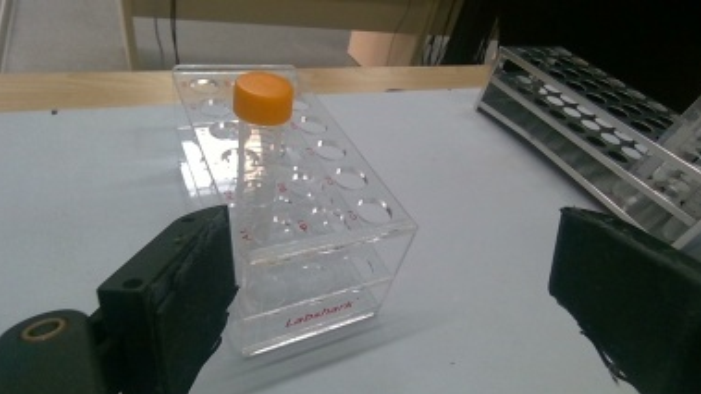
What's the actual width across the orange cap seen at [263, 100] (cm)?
2.0 centimetres.
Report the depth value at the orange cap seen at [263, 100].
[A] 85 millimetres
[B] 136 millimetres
B
